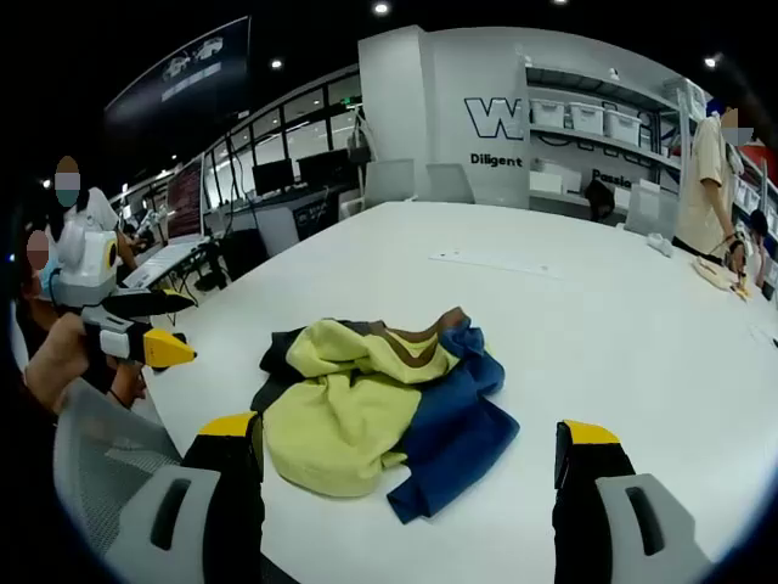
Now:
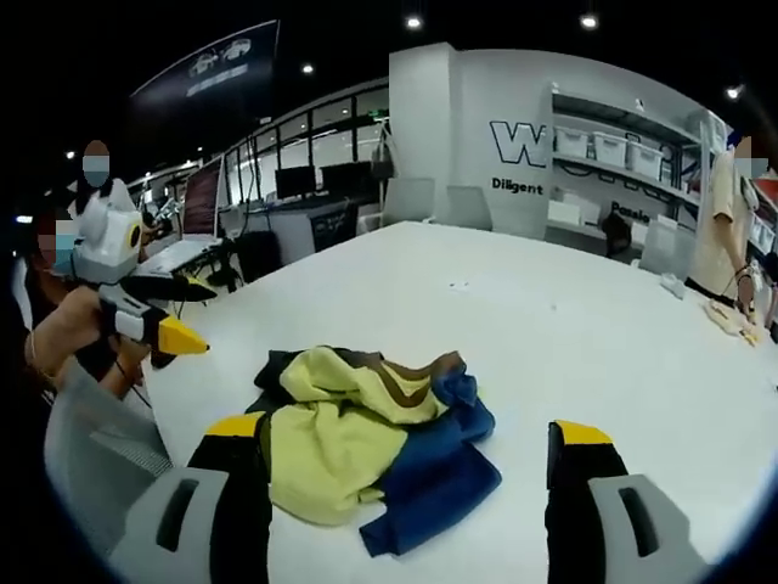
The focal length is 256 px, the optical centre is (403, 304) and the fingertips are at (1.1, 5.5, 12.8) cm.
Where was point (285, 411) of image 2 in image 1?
[294, 390]
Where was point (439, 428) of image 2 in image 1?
[452, 381]
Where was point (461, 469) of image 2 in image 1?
[478, 421]
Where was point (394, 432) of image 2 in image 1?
[407, 393]
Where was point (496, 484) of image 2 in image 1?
[515, 433]
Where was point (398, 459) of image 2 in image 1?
[415, 418]
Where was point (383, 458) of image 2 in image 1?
[401, 419]
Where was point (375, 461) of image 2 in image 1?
[393, 424]
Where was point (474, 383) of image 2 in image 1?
[481, 334]
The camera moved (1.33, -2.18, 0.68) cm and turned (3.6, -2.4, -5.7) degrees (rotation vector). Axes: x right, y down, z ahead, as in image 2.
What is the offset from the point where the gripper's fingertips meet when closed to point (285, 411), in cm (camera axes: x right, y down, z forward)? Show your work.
Match in image 1: (294, 390)
Lens distortion: too large to triangulate
Depth ≈ 26.0 cm
Right of the camera ≈ -14.0 cm
Down from the camera ≈ 12.6 cm
From the fingertips = (right, down, depth) - fingertips = (-14.0, 12.6, 26.0) - (1.1, 5.5, 12.8) = (-15.1, 7.1, 13.2) cm
Would the fingertips close on that exact spot? no
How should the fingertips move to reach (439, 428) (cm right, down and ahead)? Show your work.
Match in image 1: (452, 381)
Lens distortion: too large to triangulate
Depth ≈ 20.6 cm
Right of the camera ≈ 3.1 cm
Down from the camera ≈ 11.0 cm
From the fingertips = (right, down, depth) - fingertips = (3.1, 11.0, 20.6) - (1.1, 5.5, 12.8) = (2.0, 5.5, 7.8) cm
Would the fingertips close on that exact spot? no
